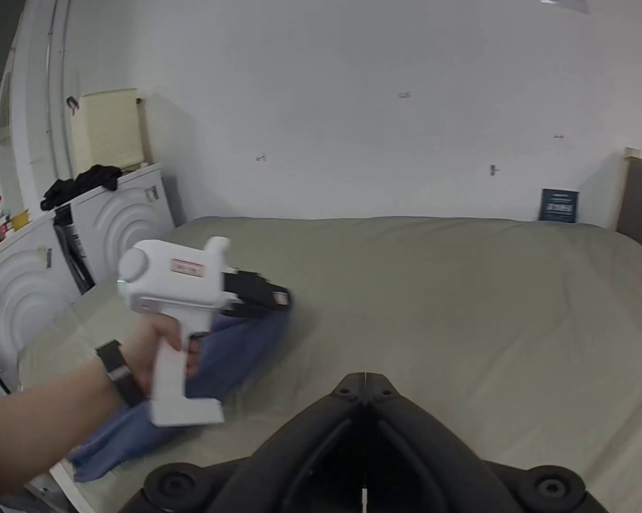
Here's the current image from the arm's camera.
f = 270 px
From the lens, pixel (261,34) is about 91.9 cm away.
Pixel (572,177) lies at roughly 72.3 cm from the camera.
The distance from pixel (402,29) to pixel (261,34) is 60.0 cm.
The distance from the camera to pixel (304,356) comes out to 45.3 cm.
The range from the camera to pixel (159,384) is 24.4 cm.
